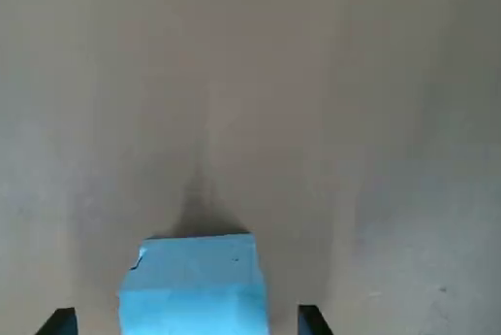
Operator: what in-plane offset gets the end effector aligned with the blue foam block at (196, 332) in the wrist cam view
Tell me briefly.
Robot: Slide 3 mm right and 4 mm down.
